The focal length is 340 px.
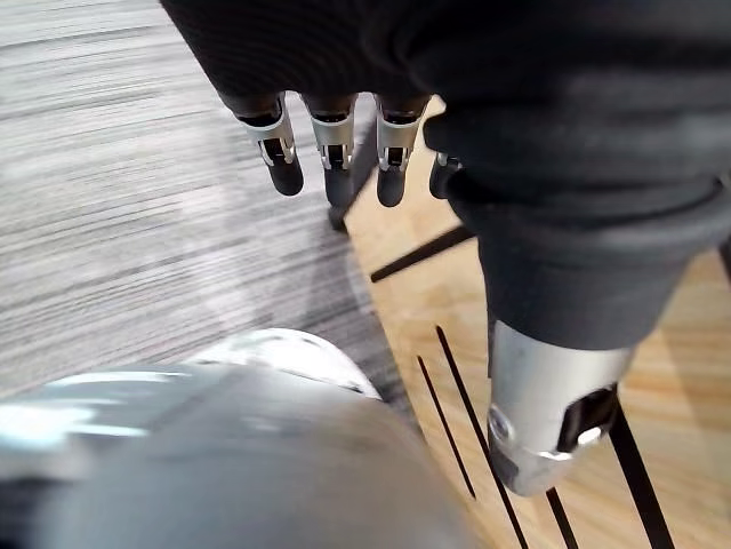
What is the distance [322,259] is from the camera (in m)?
0.779

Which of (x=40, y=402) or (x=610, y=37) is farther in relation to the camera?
(x=40, y=402)

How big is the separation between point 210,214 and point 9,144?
360 millimetres

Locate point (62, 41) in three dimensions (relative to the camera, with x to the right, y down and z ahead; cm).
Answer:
(-62.5, -48.5, 67.8)

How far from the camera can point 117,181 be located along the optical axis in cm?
67.0

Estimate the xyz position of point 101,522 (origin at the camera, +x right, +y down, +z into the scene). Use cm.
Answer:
(-8.3, 7.2, 10.4)

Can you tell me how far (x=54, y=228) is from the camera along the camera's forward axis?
625mm

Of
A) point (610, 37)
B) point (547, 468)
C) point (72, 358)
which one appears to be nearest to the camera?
point (610, 37)

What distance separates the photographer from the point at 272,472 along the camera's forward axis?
140mm

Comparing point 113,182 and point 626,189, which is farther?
point 113,182

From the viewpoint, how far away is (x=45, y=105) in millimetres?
652

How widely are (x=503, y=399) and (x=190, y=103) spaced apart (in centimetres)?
88.0

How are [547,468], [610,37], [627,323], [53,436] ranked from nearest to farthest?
[610,37] < [627,323] < [547,468] < [53,436]

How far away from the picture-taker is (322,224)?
79.1cm

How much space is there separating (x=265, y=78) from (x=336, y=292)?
2.311ft

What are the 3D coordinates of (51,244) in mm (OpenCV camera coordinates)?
(-580, -73, 620)

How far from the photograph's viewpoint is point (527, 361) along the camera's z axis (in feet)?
0.240

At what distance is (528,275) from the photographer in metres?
0.063

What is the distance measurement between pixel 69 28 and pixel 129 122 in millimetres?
232

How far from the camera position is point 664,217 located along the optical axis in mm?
52

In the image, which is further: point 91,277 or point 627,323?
point 91,277

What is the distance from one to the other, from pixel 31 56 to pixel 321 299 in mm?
734

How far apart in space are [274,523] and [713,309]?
0.740ft
